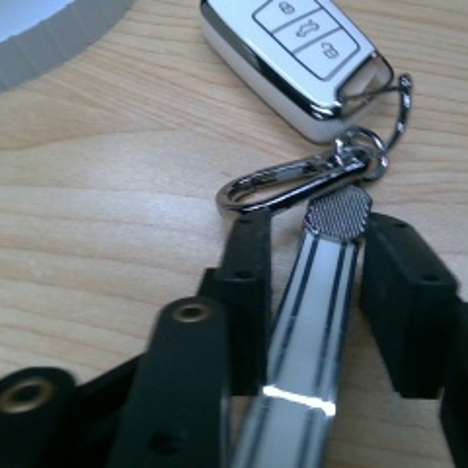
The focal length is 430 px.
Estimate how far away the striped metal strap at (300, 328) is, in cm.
8.0
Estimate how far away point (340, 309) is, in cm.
8.4
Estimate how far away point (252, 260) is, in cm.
7.7
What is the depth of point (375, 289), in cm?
8.7
